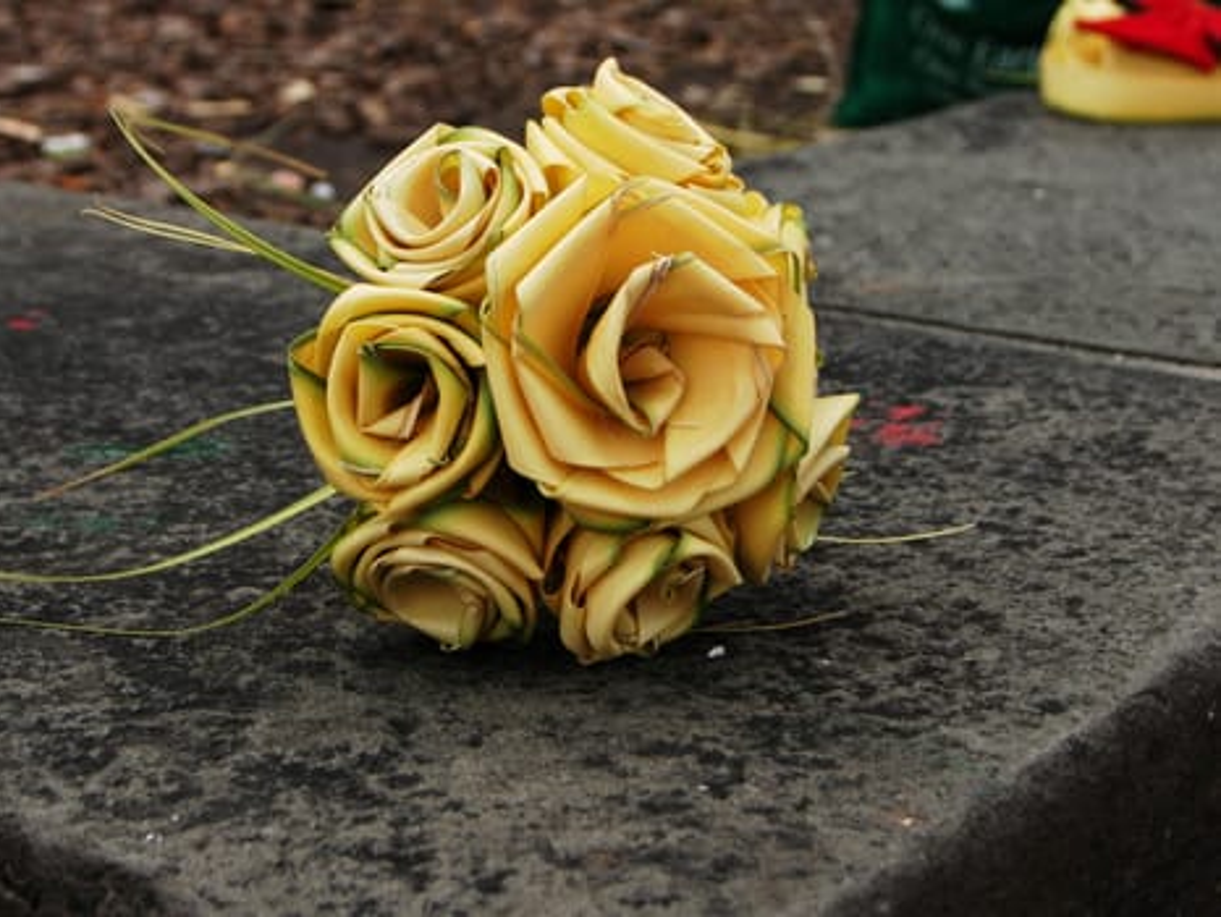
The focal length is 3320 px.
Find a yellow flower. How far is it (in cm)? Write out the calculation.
Pixel: (651, 349)
Edge pixels: (643, 179), (656, 517)
Span in pixels = √((656 − 643)² + (517 − 179)²) = 338 px
Physical span ≈ 10.0 cm
Depth = focal length × physical span ÷ span in pixels = 3320 × 10.0 ÷ 338 = 98.2 cm
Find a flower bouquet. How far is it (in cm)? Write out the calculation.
Pixel: (567, 375)
Edge pixels: (556, 93), (582, 658)
Span in pixels = √((582 − 556)² + (658 − 93)²) = 566 px
Physical span ≈ 17.0 cm
Depth = focal length × physical span ÷ span in pixels = 3320 × 17.0 ÷ 566 = 99.7 cm
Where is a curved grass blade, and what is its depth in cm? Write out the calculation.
Pixel: (166, 446)
Edge pixels: (35, 499), (292, 402)
Span in pixels = √((292 − 35)² + (499 − 402)²) = 275 px
Physical span ≈ 8.5 cm
Depth = focal length × physical span ÷ span in pixels = 3320 × 8.5 ÷ 275 = 102.6 cm
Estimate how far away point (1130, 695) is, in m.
1.02
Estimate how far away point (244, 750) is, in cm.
99.5
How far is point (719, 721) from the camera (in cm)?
100.6
